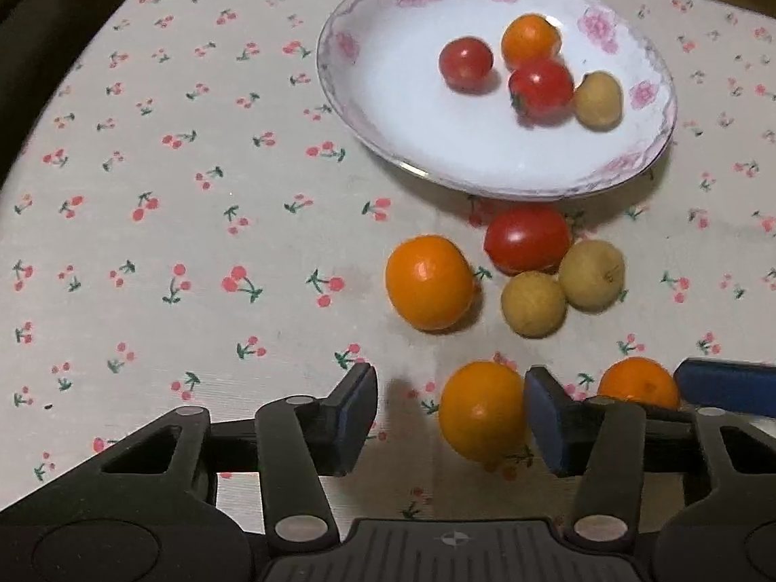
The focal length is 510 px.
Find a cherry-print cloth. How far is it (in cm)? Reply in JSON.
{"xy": [189, 233], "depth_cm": 20.9}
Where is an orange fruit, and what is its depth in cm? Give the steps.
Pixel: (430, 285)
Edges: (408, 239), (451, 326)
Apparent size = √((451 - 408)² + (326 - 239)²) = 97 px
True size ≈ 3.6 cm
Distance from the camera = focal length × true size / apparent size = 510 × 3.6 / 97 = 18.9 cm
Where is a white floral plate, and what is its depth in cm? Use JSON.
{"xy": [385, 34], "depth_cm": 26.6}
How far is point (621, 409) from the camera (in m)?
0.101
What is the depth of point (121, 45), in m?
0.264
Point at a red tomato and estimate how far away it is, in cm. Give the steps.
Pixel: (529, 236)
Edges: (484, 244), (569, 232)
Apparent size = √((569 - 484)² + (244 - 232)²) = 86 px
True size ≈ 3.6 cm
Distance from the camera = focal length × true size / apparent size = 510 × 3.6 / 86 = 21.3 cm
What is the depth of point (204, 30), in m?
0.276
